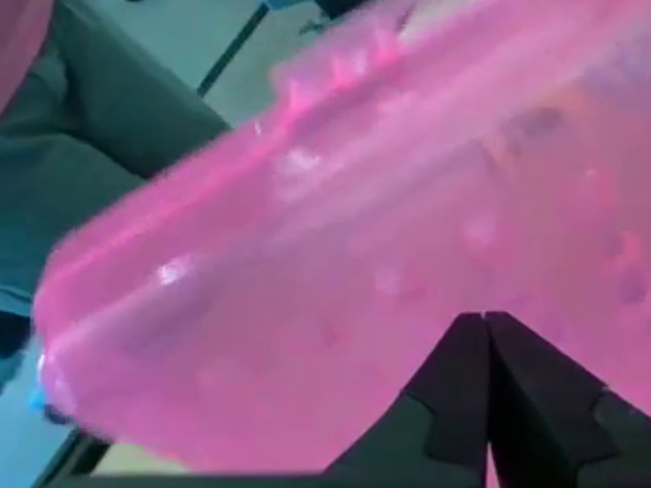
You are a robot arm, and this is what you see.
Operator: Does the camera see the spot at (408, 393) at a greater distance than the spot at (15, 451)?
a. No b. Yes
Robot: a. No
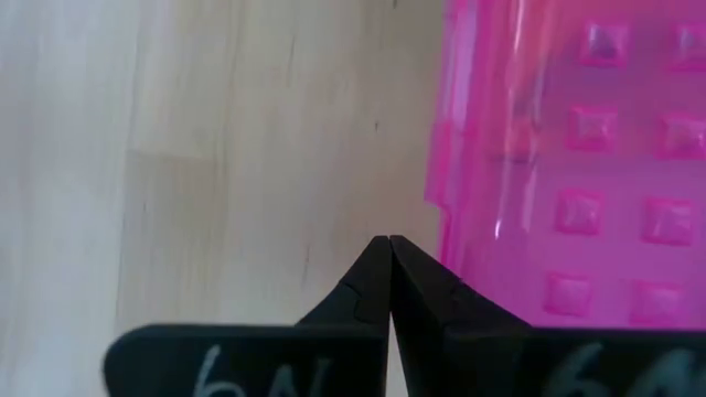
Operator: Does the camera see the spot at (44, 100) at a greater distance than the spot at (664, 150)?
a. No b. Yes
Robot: b. Yes
